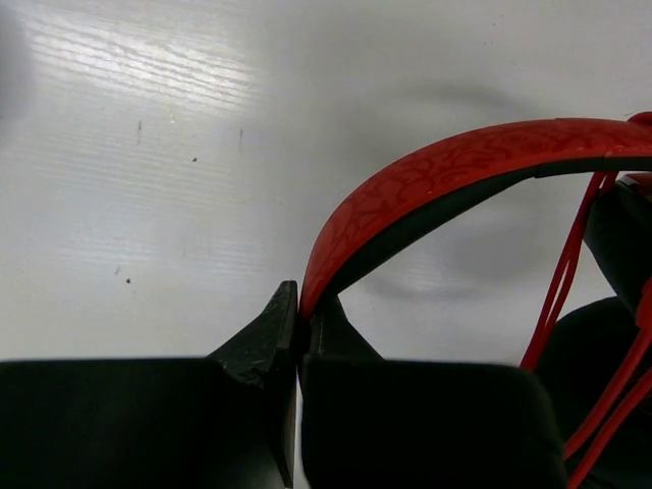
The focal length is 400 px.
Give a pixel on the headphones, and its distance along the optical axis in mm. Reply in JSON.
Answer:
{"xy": [458, 167], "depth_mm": 95}

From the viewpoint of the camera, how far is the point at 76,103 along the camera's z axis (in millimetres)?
243

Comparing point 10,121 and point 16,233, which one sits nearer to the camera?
point 10,121

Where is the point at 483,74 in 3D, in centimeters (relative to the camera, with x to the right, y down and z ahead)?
(10.7, -11.7, 26.9)

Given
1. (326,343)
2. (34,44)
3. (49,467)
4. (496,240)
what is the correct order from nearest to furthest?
1. (49,467)
2. (326,343)
3. (34,44)
4. (496,240)

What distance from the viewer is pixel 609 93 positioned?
0.939ft

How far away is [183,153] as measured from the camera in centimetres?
26.4

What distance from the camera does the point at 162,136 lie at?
0.845ft

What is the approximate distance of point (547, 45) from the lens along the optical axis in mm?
267

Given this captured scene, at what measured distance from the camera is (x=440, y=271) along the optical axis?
1.080 feet

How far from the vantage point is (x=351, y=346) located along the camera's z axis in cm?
8.7

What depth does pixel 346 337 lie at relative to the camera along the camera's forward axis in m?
0.093

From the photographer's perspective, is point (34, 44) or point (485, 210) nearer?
point (34, 44)

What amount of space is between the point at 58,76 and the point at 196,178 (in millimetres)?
97

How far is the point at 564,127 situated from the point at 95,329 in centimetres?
33.1

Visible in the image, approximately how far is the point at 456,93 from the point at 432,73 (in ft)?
0.074

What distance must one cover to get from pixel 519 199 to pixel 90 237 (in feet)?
1.049

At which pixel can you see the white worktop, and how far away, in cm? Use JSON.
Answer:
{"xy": [154, 154], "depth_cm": 26.1}

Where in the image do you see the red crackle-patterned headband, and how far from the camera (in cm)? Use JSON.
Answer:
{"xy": [369, 206], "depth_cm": 10.4}

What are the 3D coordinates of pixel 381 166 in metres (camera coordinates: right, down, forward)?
(0.040, -0.058, 0.286)
